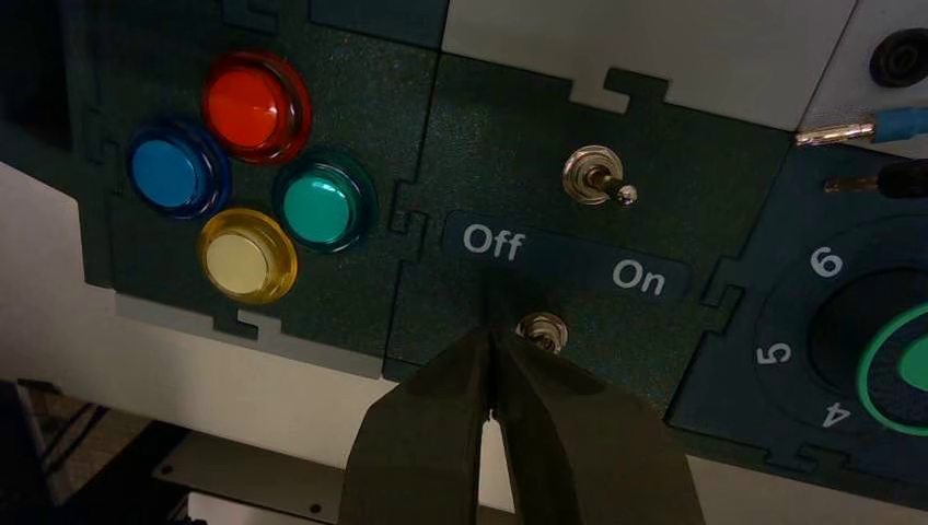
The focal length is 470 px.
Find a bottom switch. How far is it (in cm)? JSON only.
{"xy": [543, 328], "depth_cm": 15.0}
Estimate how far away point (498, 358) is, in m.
0.120
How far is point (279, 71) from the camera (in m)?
0.131
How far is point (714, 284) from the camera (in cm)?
14.3
